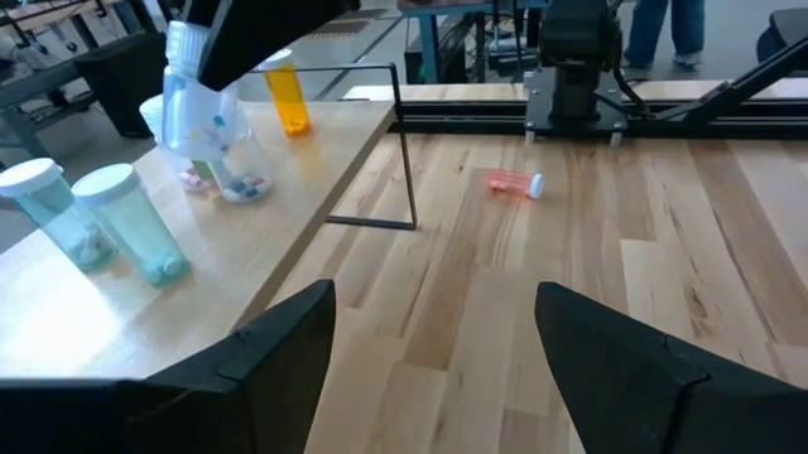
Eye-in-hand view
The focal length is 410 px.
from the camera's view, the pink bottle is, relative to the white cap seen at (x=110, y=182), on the right.
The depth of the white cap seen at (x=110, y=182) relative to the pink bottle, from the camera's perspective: closer.
